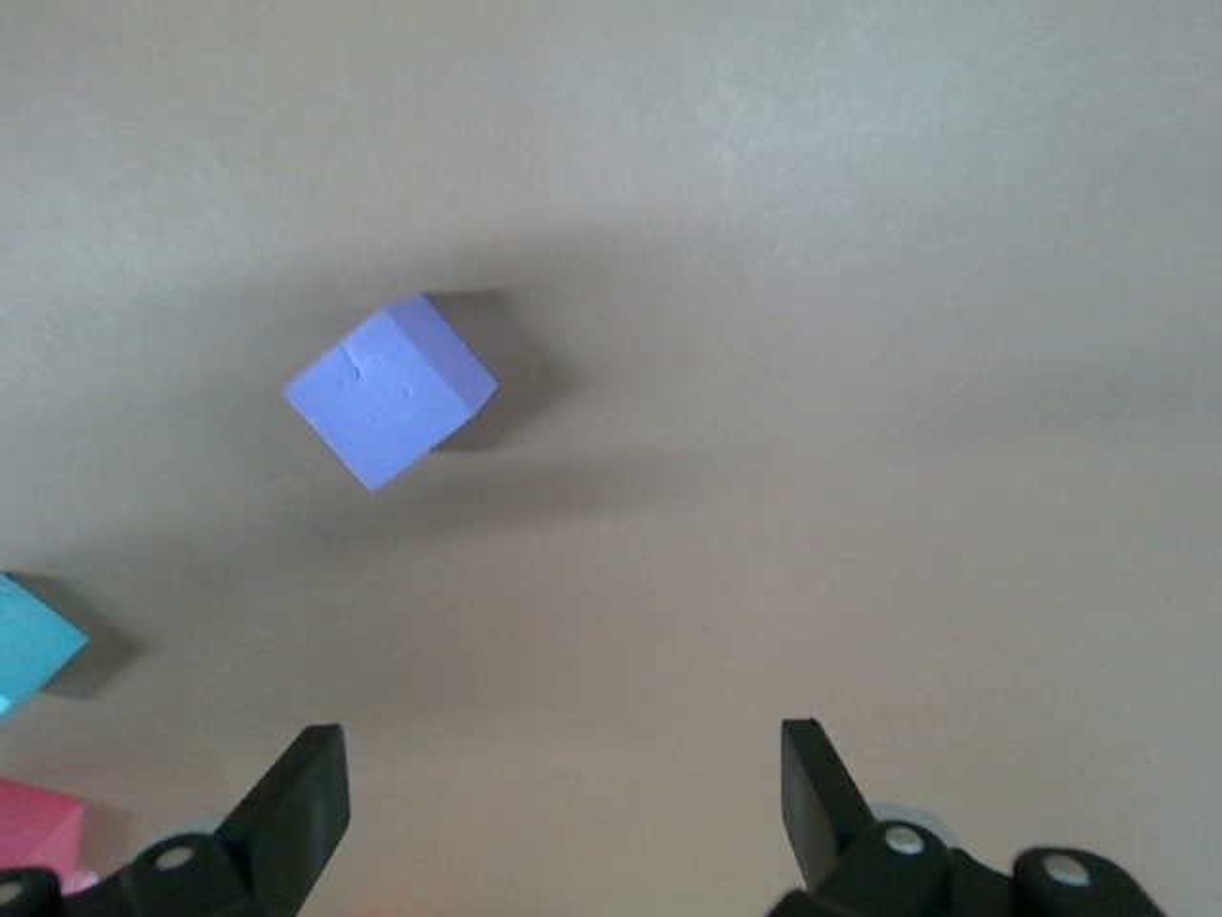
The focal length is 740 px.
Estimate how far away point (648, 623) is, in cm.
41.9
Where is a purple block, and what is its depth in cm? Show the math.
Position in the image: (394, 392)
Opposite edges: (328, 444), (458, 337)
Size in pixels = √((458 - 328)² + (444 - 337)²) = 168 px
True size ≈ 7.5 cm
Depth = focal length × true size / size in pixels = 740 × 7.5 / 168 = 33.0 cm
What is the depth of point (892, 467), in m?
0.38
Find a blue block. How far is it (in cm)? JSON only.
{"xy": [29, 640], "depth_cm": 40.8}
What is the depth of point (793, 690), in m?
0.43
